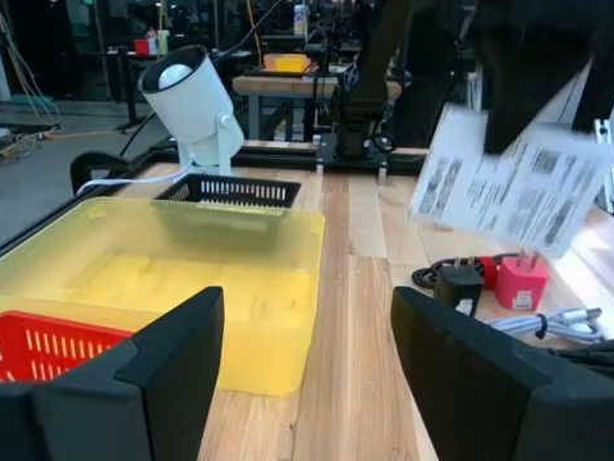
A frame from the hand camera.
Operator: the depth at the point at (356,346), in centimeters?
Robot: Roughly 34.0cm.
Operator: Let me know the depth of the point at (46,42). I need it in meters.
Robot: Roughly 4.393m.
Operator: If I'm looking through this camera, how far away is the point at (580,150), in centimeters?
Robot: Roughly 28.6cm.
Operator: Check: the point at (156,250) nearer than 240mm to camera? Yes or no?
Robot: No.
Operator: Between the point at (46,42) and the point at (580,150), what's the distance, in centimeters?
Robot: Roughly 553.1cm.
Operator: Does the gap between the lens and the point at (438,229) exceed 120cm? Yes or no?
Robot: No.
